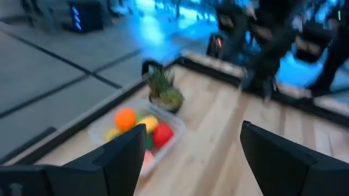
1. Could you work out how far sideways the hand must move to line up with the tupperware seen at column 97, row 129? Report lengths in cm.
19.0 centimeters to the left
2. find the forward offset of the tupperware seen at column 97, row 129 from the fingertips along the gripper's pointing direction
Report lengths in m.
0.256 meters
